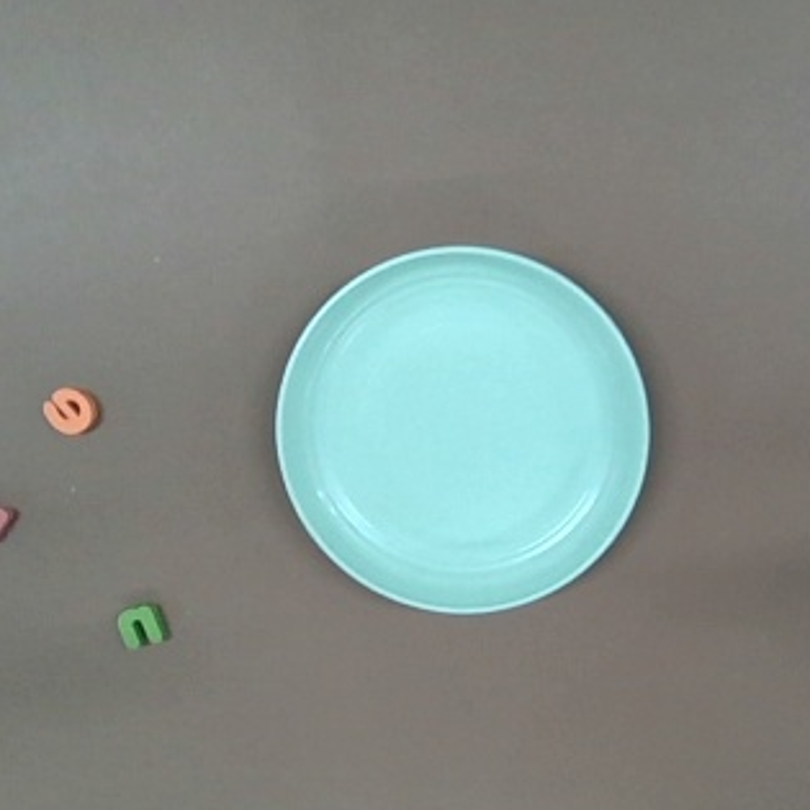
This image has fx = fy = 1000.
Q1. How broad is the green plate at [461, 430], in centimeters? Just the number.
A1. 20.1

